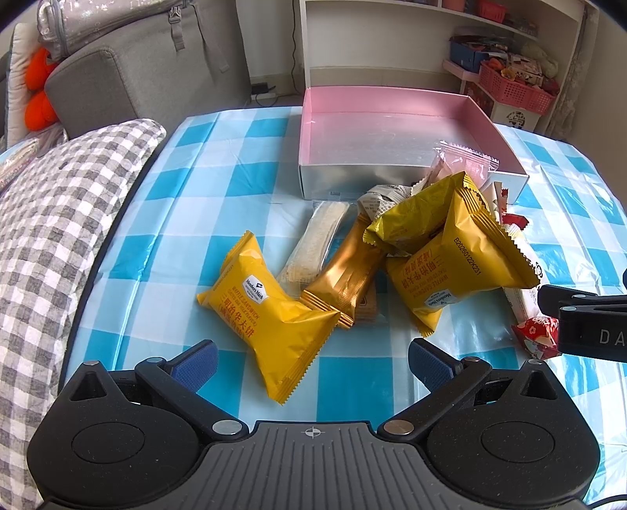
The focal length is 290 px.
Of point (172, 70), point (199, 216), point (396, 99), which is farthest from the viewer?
point (172, 70)

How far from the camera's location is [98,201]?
264mm

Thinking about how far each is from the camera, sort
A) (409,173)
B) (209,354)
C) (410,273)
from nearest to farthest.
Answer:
1. (209,354)
2. (410,273)
3. (409,173)

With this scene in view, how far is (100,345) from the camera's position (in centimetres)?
21.5

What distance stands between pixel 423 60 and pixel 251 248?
1.33m

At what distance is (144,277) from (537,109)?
130.0cm

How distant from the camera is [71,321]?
212mm

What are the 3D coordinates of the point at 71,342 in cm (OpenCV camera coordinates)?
(-24.6, 7.2, 21.4)

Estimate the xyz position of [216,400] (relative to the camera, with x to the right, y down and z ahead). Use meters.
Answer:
(-0.072, 0.096, 0.195)

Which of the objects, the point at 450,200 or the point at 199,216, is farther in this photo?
the point at 199,216

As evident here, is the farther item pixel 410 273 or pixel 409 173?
pixel 409 173

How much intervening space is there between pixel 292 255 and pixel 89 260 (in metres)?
0.22

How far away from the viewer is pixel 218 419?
6.3 cm

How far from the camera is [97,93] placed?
0.31 metres

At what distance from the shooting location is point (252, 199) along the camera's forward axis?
301 millimetres

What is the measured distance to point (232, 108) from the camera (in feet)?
2.67

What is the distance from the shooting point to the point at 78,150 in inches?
11.16

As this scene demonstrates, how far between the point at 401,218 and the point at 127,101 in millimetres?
450

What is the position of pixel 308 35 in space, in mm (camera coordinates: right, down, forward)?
(-22, -972, 922)

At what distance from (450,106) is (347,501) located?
483 mm

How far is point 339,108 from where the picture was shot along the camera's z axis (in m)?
0.39

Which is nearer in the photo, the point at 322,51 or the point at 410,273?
the point at 410,273

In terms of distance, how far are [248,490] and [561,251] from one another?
36.3cm
